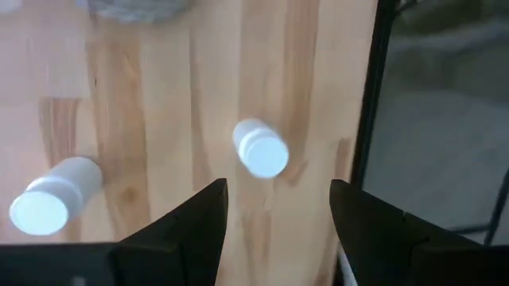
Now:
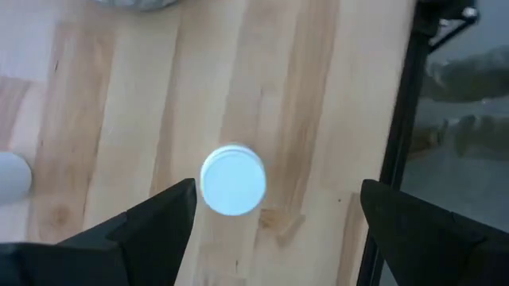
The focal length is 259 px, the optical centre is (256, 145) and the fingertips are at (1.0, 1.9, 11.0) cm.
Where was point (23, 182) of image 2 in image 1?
[95, 176]
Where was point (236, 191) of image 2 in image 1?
[269, 162]
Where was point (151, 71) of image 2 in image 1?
[174, 72]
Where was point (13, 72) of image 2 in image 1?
[61, 93]
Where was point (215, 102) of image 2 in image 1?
[230, 87]
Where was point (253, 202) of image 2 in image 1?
[281, 167]
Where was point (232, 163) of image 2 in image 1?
[265, 144]
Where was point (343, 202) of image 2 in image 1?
[333, 148]
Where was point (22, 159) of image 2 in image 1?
[89, 159]
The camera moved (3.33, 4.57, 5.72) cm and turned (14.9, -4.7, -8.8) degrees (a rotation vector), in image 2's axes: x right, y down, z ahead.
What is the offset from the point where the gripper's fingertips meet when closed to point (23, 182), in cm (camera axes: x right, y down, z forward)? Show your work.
Same point in image 1: (95, 176)
Lens distortion: small
Corrected for the turn = (95, 176) rotated by (-14.9, 4.7, 8.8) degrees = (108, 220)
Disparity in x = 108 - 23 = 85 px
Pixels from centre = 108 - 256 = -148 px
Depth = (focal length * move right - pixels from centre * move ahead) / disparity = (259 * 3.33 - (-148) * 5.72) / 85 = (862.47 - (-846.56)) / 85 = 1709.03 / 85 = 20.1 cm
Right of the camera ~ -18.4 cm
Down from the camera ~ 2.9 cm
From the fingertips = (right, down, depth) - fingertips = (-18.4, 2.9, 20.1) - (1.0, 1.9, 11.0) = (-19.4, 1.0, 9.1) cm
Between the fingers? no
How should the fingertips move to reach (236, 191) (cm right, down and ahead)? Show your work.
Same point in image 1: (269, 162)
Lens distortion: small
Corrected for the turn = (269, 162) rotated by (-14.9, 4.7, 8.8) degrees = (283, 236)
Disparity in x = 283 - 236 = 47 px
Pixels from centre = 283 - 256 = 27 px
Depth = (focal length * move right - pixels from centre * move ahead) / disparity = (259 * 3.33 - 27 * 5.72) / 47 = (862.47 - 154.44) / 47 = 708.03 / 47 = 15.1 cm
Right of the camera = (x - centre x) * depth / focal length = (236 - 256) * 15.1 / 259 = -1.2 cm
Down from the camera = (y - centre y) * depth / focal length = (191 - 145) * 15.1 / 259 = 2.7 cm
From the fingertips = (right, down, depth) - fingertips = (-1.2, 2.7, 15.1) - (1.0, 1.9, 11.0) = (-2.2, 0.8, 4.1) cm
Between the fingers? no
